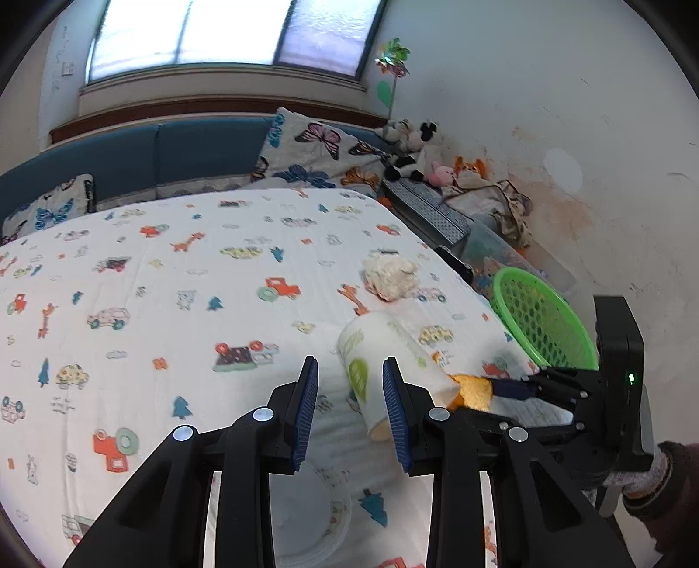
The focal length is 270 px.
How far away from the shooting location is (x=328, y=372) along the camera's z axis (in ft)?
0.72

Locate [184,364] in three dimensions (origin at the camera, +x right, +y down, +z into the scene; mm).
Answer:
(-133, 54, 184)

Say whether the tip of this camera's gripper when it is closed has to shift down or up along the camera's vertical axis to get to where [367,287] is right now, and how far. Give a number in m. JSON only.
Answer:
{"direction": "up", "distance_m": 0.047}

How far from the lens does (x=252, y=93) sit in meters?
1.28

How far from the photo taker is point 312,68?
1.39 metres

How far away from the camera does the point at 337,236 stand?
0.39 meters

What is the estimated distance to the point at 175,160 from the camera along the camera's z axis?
2.698 feet

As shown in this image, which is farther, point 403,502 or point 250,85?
point 250,85

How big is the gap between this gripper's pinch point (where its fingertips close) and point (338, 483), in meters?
0.10

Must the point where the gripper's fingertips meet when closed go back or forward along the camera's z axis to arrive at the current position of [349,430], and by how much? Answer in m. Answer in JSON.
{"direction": "forward", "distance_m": 0.054}

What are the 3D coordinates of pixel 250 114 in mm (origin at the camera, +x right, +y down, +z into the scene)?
(-463, -863, 992)

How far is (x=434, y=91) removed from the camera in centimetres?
111.0

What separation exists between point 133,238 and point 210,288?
16.3cm

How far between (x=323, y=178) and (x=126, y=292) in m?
0.98

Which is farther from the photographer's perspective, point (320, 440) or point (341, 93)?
point (341, 93)

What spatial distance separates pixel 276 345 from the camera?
0.23 metres

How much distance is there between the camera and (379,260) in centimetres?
28.5

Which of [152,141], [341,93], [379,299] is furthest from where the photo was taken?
[341,93]

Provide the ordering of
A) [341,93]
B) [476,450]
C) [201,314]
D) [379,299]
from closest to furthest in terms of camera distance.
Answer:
[476,450], [201,314], [379,299], [341,93]

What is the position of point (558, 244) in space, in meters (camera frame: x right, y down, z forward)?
(0.831, -0.208, 0.811)

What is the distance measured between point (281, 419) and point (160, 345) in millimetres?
182

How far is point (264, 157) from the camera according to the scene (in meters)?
0.96

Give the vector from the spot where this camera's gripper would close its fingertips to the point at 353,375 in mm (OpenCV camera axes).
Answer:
(4, 21, 58)

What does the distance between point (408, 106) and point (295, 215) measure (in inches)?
55.30

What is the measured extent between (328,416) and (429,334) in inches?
5.82

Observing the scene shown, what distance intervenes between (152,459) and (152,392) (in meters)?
0.15

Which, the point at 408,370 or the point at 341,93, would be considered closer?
the point at 408,370
